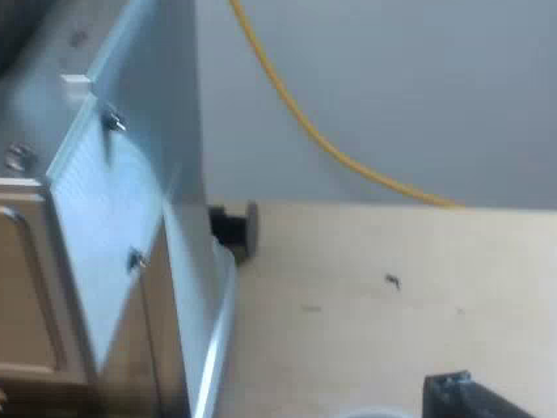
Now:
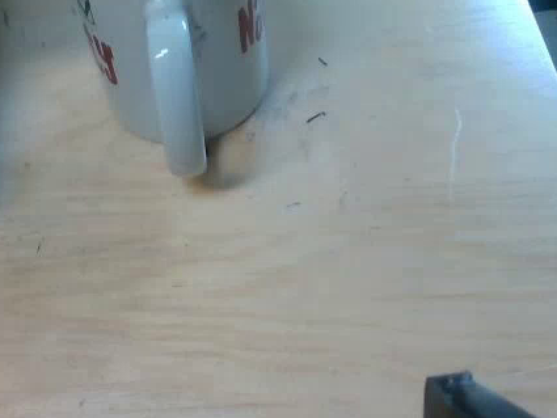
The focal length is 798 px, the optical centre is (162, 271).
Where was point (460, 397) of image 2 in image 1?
on the gripper
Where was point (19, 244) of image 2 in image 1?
out of view
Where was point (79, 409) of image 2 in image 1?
out of view
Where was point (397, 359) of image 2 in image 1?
out of view
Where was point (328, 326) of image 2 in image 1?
out of view
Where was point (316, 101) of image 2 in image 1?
out of view
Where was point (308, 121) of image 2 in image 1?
out of view
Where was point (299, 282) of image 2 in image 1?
out of view
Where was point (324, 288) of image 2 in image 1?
out of view
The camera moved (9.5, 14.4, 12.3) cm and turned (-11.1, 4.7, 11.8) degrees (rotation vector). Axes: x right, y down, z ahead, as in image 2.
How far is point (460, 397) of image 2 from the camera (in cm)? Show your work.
In image 1: it moves with the camera, so can't triangulate
Depth ≈ 9.9 cm
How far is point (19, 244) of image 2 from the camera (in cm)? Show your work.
In image 1: out of view, so can't triangulate
Depth ≈ 36.1 cm
